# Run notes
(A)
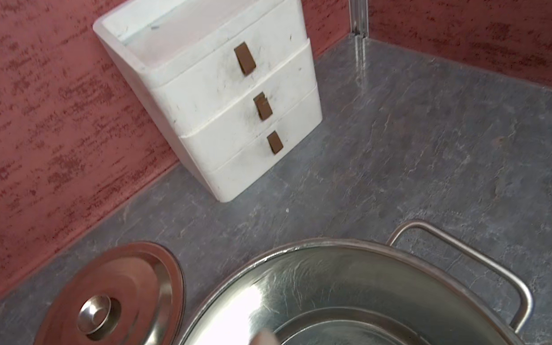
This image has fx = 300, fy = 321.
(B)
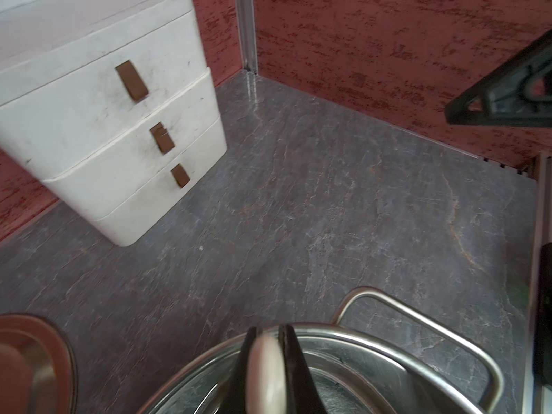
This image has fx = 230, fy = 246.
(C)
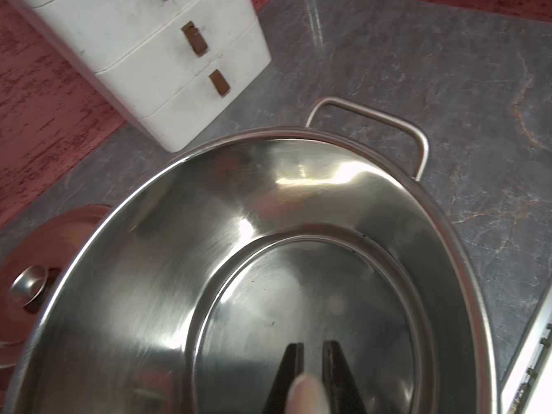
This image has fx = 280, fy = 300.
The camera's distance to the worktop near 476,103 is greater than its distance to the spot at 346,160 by 15.9 centimeters.
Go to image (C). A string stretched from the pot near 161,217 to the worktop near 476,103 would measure 42.4 centimeters.
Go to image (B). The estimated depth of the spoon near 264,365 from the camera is 7.1 centimeters.
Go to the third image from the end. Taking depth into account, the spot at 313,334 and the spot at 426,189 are 26.5 centimeters apart.
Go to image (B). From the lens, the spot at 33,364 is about 28.0 centimeters away.
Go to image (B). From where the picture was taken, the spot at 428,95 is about 51.9 centimeters away.
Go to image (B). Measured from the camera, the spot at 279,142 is 50.5 centimeters away.
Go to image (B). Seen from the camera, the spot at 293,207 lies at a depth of 41.3 centimeters.
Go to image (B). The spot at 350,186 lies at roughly 43.8 centimeters from the camera.
